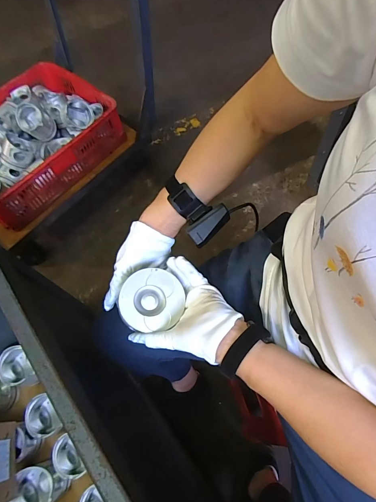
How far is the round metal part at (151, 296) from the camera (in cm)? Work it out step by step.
Opposite edges: (116, 301), (185, 301)
Physical size ≈ 10.2 cm
Size in pixels = 185 − 116 = 69 px
Focal length ≈ 280 px
Depth = focal length × physical size / size in pixels = 280 × 10.2 / 69 = 41.4 cm
